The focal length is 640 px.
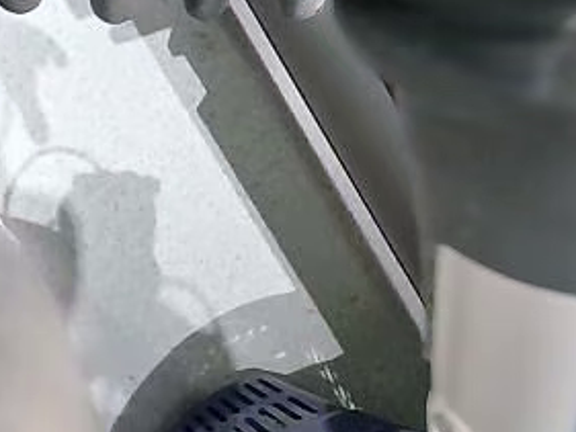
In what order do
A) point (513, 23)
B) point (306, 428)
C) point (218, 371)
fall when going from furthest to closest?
point (218, 371) > point (306, 428) > point (513, 23)

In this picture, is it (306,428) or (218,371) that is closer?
(306,428)

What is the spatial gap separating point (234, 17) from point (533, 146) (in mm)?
678

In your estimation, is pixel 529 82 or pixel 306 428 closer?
pixel 529 82

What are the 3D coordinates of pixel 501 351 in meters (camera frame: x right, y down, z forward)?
(0.022, 0.014, 0.075)

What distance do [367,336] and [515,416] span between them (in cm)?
75.1

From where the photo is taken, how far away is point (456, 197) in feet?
0.224

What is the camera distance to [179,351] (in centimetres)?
69.8

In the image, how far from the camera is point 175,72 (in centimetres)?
66.7

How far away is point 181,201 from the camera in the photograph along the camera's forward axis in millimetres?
683

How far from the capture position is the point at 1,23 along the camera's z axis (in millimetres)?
575

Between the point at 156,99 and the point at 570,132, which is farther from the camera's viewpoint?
the point at 156,99

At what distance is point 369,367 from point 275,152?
0.287 meters

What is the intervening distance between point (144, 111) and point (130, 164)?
59 mm

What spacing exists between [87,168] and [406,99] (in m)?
0.604

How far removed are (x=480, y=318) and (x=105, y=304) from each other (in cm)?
62.0

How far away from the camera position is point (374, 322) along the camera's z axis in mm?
820

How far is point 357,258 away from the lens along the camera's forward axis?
80.1 cm

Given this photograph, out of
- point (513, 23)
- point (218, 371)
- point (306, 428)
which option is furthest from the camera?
point (218, 371)

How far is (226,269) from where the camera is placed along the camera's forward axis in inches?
28.22

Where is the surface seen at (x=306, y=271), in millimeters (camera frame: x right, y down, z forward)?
(17, 63, 767)

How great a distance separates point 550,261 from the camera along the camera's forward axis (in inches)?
2.55

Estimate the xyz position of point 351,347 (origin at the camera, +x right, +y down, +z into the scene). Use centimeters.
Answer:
(6.9, 15.4, 80.6)
